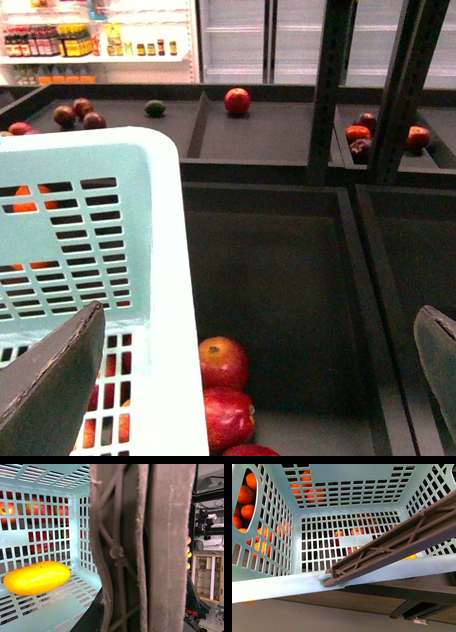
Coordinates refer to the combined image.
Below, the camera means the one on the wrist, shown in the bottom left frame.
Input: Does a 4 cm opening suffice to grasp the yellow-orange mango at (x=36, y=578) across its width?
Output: no
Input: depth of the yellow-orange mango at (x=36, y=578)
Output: about 25.1 cm
